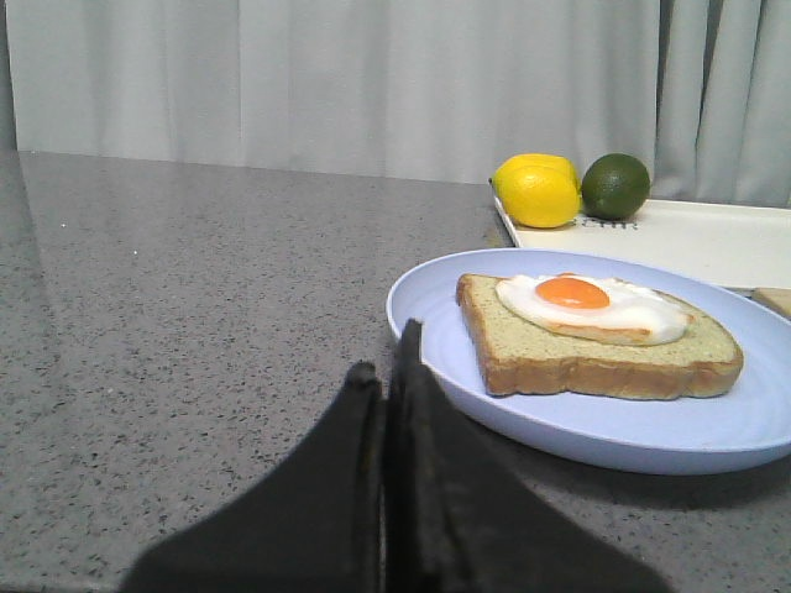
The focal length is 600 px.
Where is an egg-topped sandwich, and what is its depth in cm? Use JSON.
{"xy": [564, 332], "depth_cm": 31.3}
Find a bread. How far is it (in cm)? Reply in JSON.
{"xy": [523, 358], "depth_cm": 29.1}
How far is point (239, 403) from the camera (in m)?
0.286
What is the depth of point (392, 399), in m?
0.111
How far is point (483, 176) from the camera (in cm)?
78.0
